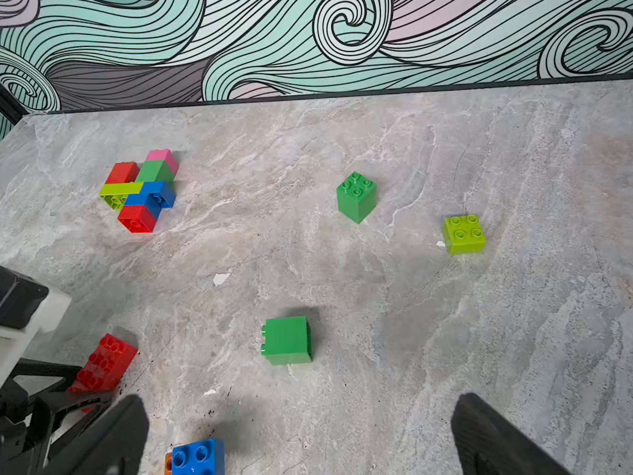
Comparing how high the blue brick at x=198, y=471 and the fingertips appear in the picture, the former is lower.
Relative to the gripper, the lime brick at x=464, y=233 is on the right.
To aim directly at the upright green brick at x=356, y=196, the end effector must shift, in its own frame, down.
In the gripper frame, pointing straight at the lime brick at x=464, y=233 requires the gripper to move down.
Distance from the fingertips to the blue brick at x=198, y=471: 7.1 inches.
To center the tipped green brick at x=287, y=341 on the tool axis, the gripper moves 0.3 inches to the left and 4.7 inches down.
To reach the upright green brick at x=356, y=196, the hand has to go right.
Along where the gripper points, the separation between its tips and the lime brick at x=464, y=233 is 8.9 inches.
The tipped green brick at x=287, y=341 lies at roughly 11.2 inches from the camera.
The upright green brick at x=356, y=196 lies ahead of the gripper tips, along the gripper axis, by 10.5 inches.
